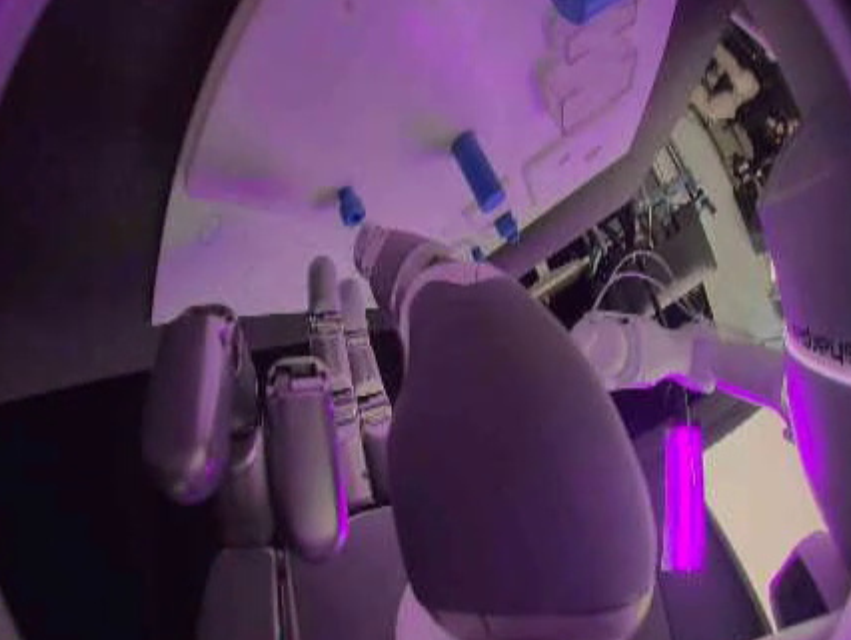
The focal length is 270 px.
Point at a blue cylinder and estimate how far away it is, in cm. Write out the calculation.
Pixel: (488, 191)
Edge pixels: (460, 137), (494, 207)
Span in pixels = √((494 − 460)² + (207 − 137)²) = 78 px
Actual span ≈ 4.1 cm
Distance = focal length × actual span ÷ span in pixels = 270 × 4.1 ÷ 78 = 14.2 cm
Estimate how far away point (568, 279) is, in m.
1.639
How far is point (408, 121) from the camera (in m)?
0.127
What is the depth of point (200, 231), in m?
0.111
